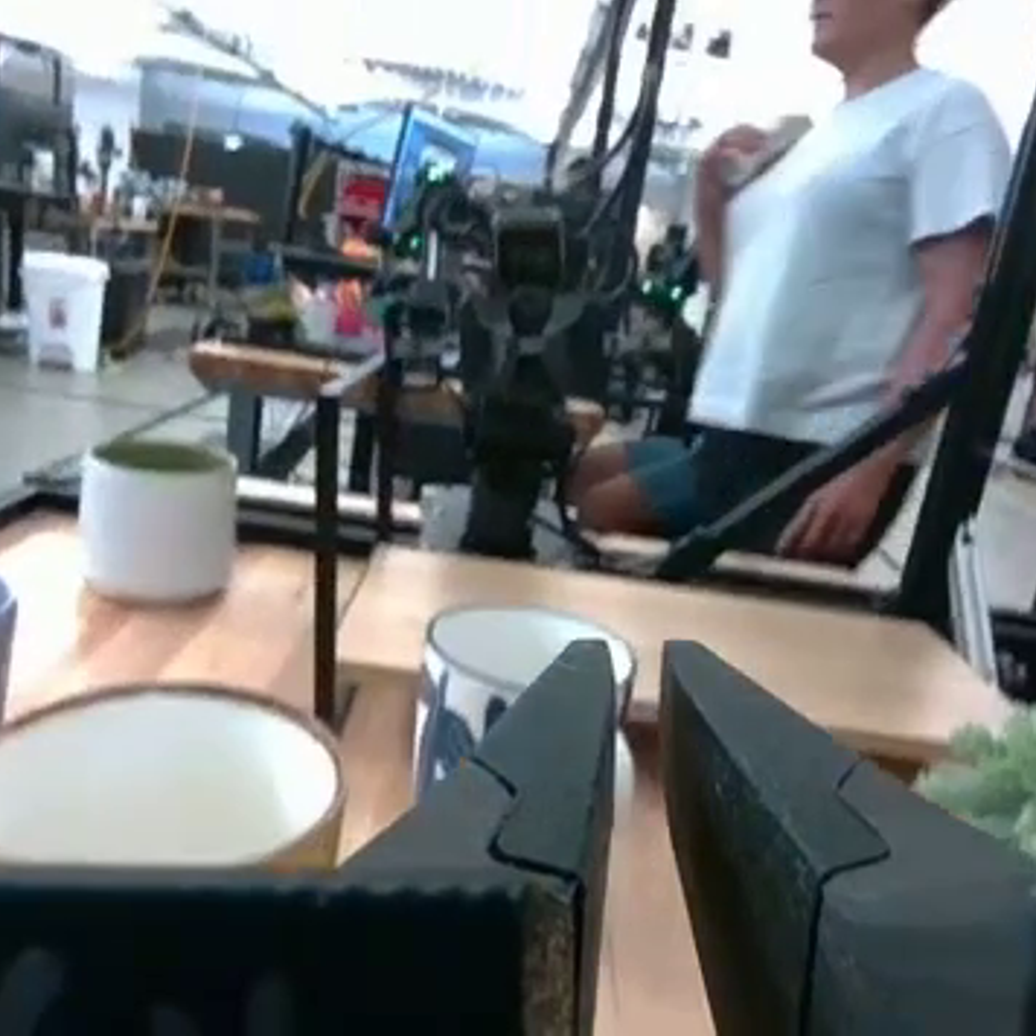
Cutting a taut straight cable from the camera to each object, which object, the yellow-sided mug at (161, 775) or the white mug at (155, 484), gets the longer cable? -> the white mug
Relative to the white mug at (155, 484), is steering to the right a move away from or toward it? -> away from
With one ping from a sonar on the camera, would it pick up the echo off the white mug at (155, 484) after the one off the yellow-sided mug at (161, 775)? -> yes
